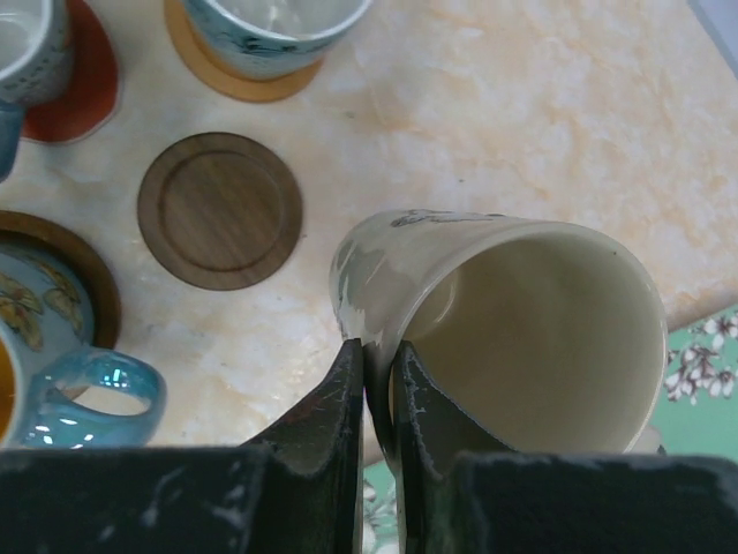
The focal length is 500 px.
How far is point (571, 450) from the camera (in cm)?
16.5
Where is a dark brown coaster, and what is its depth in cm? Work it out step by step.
Pixel: (218, 193)
Edge pixels: (162, 153), (277, 268)
Span in pixels = sqrt((277 - 162)**2 + (268 - 153)**2) = 163 px
Real span ~ 8.9 cm
Distance from the camera = focal length * real span / span in pixels = 500 * 8.9 / 163 = 27.3 cm
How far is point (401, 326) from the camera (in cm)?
12.5
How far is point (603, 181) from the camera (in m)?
0.387
